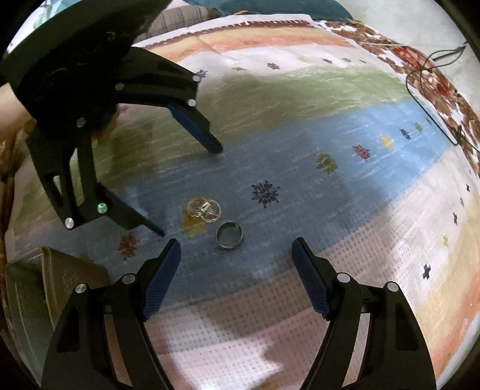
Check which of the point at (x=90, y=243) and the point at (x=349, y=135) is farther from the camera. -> point at (x=349, y=135)
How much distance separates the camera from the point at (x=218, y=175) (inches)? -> 5.7
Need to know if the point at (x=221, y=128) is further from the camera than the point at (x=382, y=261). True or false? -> true
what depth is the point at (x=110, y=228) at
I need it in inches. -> 5.0
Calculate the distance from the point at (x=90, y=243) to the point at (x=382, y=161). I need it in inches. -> 11.5
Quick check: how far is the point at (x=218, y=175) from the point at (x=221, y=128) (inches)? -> 2.1
